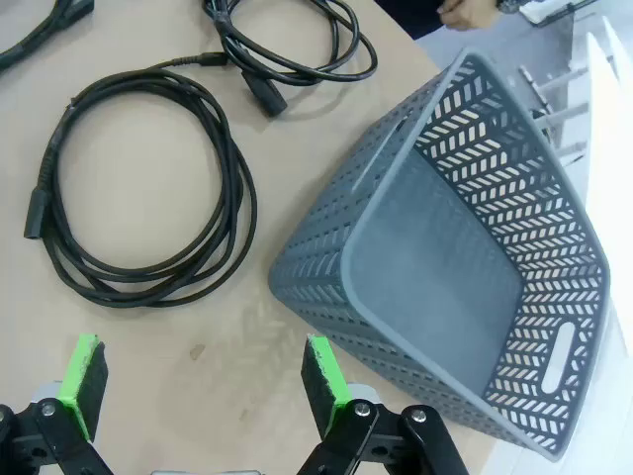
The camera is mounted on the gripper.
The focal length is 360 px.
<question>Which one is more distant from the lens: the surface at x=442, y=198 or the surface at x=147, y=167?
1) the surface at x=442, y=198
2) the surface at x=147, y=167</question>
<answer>1) the surface at x=442, y=198</answer>
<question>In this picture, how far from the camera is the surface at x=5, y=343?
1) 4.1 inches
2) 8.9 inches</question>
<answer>2) 8.9 inches</answer>
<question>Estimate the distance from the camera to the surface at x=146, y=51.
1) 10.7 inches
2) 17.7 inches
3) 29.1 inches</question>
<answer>1) 10.7 inches</answer>
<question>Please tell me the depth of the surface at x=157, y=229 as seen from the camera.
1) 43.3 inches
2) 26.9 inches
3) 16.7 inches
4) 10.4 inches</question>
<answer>4) 10.4 inches</answer>
